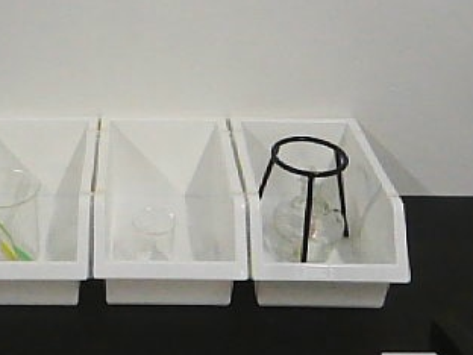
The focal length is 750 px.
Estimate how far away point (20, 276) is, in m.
0.739
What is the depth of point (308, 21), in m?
0.867
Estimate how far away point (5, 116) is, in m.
0.917
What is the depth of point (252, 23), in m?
0.869
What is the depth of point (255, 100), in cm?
90.9
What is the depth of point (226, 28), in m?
0.872
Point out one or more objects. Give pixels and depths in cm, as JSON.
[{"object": "clear glass flask", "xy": [287, 201], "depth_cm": 94.7}, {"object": "yellow green plastic dropper", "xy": [9, 245], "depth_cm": 84.6}, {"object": "small clear glass beaker", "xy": [152, 226], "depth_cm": 88.4}, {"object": "black wire tripod stand", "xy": [308, 157], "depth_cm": 92.0}]
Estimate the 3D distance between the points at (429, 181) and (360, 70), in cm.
19.1
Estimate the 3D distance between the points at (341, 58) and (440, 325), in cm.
47.5
